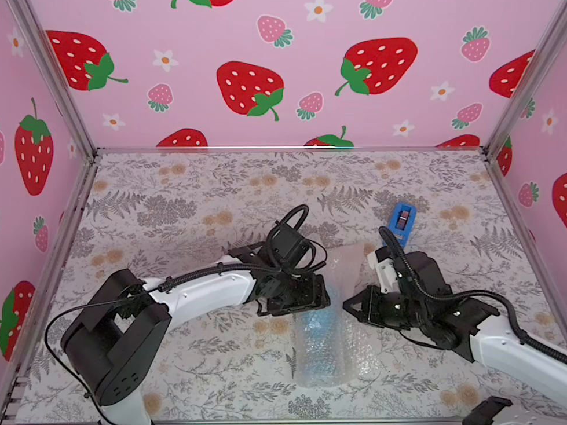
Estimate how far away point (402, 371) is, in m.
0.847
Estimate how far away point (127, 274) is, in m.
0.511
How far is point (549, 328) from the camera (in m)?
0.905
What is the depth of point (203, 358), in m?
0.866
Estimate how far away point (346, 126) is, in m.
1.217
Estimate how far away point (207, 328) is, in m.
0.905
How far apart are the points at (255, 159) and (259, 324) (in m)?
0.488
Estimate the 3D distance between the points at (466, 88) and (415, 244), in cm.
44.2
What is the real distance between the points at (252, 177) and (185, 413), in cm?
60.9
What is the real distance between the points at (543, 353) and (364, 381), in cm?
39.3
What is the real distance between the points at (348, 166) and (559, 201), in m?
0.510
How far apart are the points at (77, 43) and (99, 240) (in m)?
0.481
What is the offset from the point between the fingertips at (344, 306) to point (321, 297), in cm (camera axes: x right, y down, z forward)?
-5.3, -3.1, -5.5
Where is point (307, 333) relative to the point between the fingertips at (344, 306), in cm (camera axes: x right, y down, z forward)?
-7.5, 4.5, -2.5
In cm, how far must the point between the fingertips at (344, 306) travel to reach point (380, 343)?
12.9
